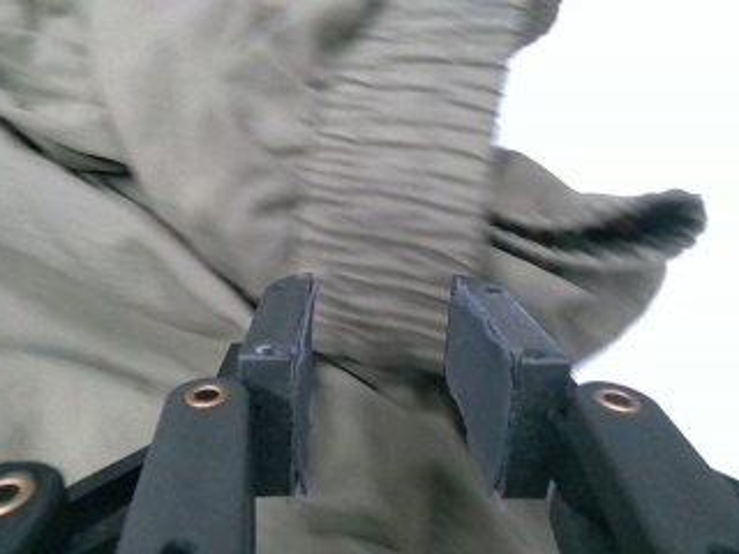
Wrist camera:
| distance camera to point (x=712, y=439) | 162 millimetres |
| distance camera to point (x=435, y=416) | 150 millimetres |
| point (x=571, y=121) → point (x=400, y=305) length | 139 millimetres |
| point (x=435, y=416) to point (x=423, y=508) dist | 26 millimetres |
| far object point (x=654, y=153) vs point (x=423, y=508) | Point (x=654, y=153) |
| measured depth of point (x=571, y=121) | 226 millimetres |
